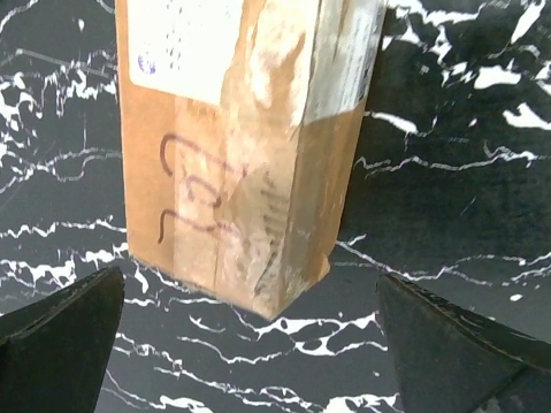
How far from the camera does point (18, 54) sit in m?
0.276

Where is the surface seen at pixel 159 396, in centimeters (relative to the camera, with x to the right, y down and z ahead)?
(-9.3, 15.2, 34.8)

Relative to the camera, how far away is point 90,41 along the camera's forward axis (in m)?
0.248

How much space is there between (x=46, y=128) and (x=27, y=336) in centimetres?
24.2

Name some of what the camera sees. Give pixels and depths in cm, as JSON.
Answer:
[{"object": "box", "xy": [243, 114], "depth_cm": 13.9}]

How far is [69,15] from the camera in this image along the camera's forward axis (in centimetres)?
24.7

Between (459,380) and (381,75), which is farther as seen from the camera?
(381,75)

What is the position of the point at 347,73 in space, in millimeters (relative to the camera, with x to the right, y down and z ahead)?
(23, -43, 147)

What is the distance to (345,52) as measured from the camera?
0.140 metres

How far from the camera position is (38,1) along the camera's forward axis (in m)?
0.253

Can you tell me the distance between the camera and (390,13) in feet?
0.581

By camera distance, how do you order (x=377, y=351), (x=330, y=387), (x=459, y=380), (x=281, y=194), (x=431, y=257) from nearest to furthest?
(x=459, y=380)
(x=281, y=194)
(x=431, y=257)
(x=377, y=351)
(x=330, y=387)

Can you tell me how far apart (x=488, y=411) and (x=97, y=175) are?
26.2cm

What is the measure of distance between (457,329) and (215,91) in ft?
0.313

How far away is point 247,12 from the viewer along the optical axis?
0.415ft

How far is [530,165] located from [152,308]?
24.5 cm

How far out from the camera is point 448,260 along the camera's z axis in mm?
203

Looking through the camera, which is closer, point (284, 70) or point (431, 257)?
point (284, 70)
